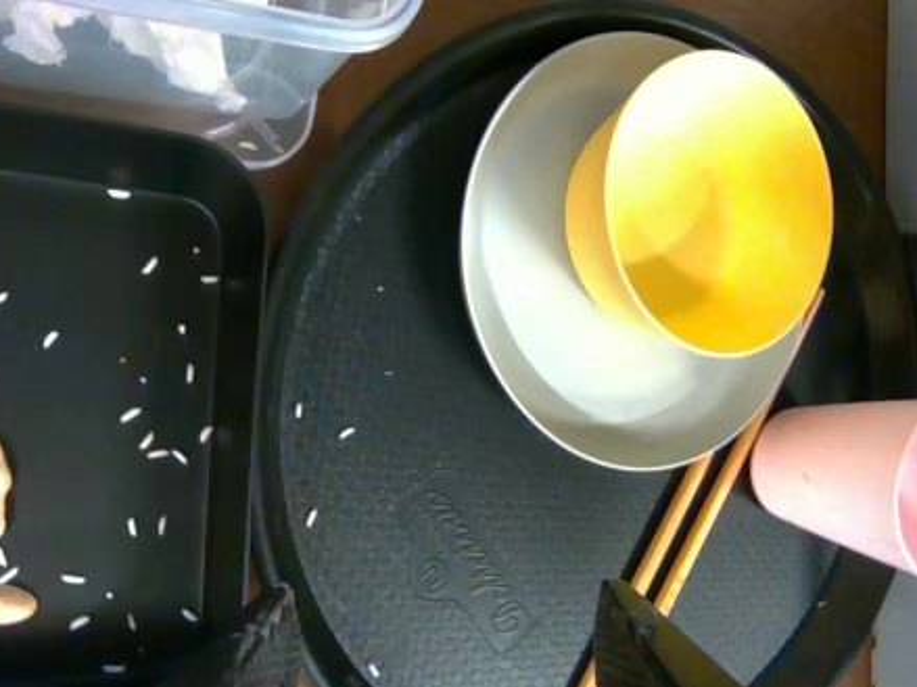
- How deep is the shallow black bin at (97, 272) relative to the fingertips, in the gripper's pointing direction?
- 14.9 cm from the fingertips.
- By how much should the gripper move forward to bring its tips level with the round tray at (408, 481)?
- Around 15.7 cm forward.
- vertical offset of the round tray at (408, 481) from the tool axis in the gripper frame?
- It's 8.6 cm down.
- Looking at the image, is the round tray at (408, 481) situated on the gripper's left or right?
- Left, that's it.
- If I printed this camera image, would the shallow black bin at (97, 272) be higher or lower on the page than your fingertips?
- In the camera image, the shallow black bin at (97, 272) appears higher than the fingertips.
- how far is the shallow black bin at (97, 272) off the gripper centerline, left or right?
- Estimate: 11.9 cm to the left.
